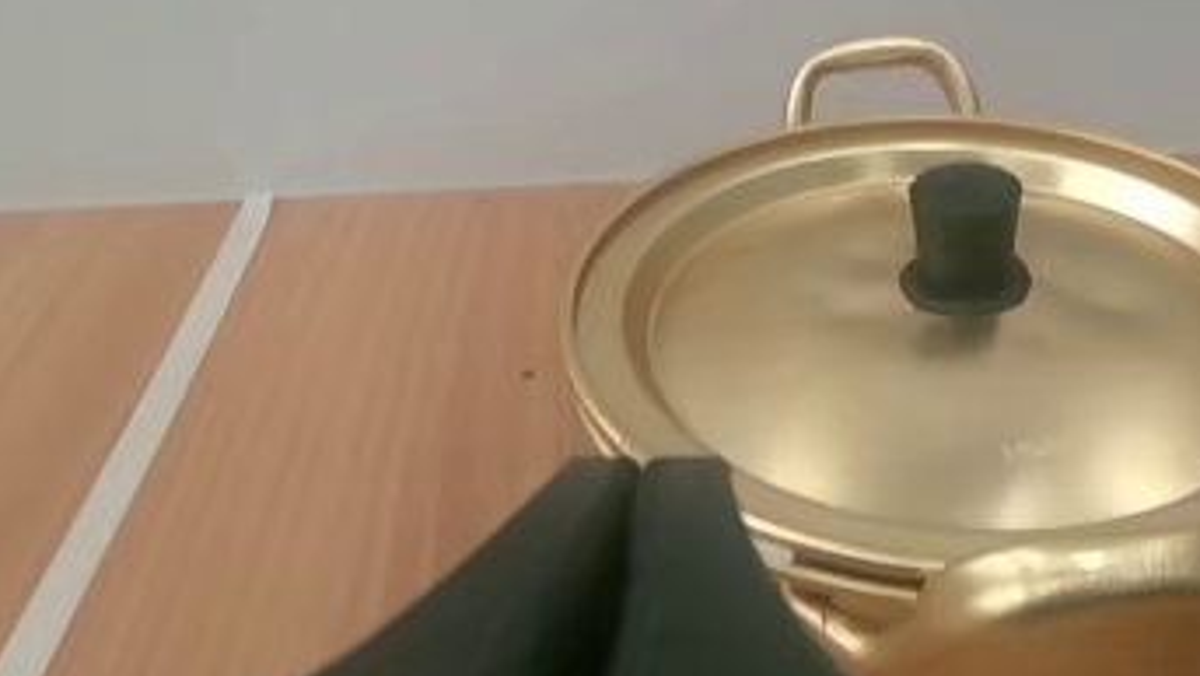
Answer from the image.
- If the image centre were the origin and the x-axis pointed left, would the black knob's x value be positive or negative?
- Negative.
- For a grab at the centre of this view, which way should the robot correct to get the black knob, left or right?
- Right.
